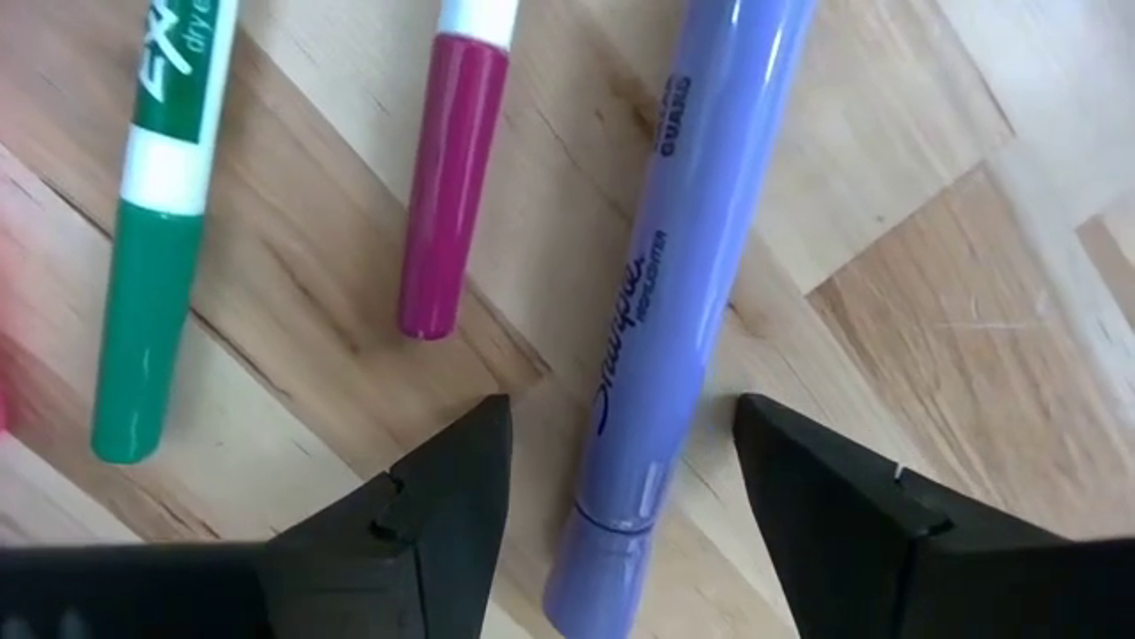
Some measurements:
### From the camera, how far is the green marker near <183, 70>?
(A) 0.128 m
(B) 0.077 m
B

